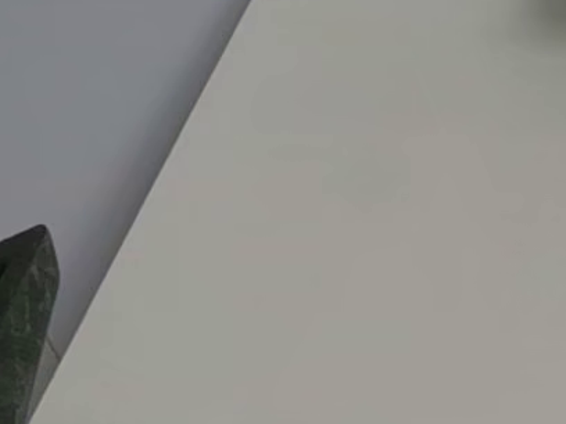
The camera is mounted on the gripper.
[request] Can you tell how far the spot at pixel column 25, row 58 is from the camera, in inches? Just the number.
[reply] 14.9
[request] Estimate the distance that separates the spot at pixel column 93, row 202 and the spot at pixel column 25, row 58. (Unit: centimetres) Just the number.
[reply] 8.6
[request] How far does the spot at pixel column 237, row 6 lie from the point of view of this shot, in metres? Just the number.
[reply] 0.582
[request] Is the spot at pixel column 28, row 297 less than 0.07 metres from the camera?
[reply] No.
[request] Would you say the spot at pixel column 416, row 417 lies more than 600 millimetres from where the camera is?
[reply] No.
